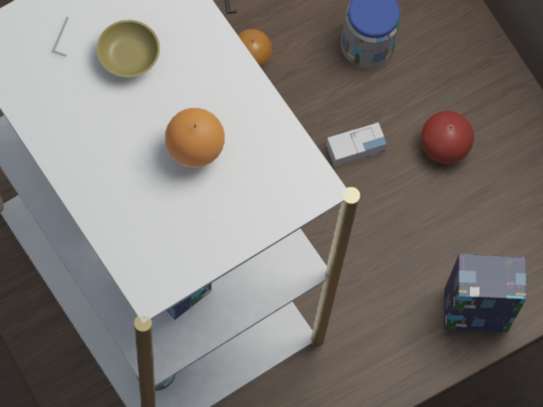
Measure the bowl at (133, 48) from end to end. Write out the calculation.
Actual span ≈ 7.7 cm
Edges: (97, 48), (159, 48)
Span in the image = 159 − 97 = 62 px
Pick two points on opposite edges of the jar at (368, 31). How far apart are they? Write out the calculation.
Actual span ≈ 8.4 cm
Edges: (343, 27), (396, 37)
Span in the image = √((396 − 343)² + (37 − 27)²) = 54 px
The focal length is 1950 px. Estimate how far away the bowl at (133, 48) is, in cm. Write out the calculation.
Distance = focal length × actual span / span in the image = 1950 × 7.7 / 62 = 242.2 cm
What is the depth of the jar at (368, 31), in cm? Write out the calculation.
Distance = focal length × actual span / span in the image = 1950 × 8.4 / 54 = 303.3 cm
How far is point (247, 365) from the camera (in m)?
2.924
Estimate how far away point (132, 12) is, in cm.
243.0
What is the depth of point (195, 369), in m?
2.918
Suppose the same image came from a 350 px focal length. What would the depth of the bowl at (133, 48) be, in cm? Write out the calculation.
Distance = focal length × actual span / span in the image = 350 × 7.7 / 62 = 43.5 cm
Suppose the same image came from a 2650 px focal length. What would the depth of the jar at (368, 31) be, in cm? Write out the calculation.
Distance = focal length × actual span / span in the image = 2650 × 8.4 / 54 = 412.2 cm
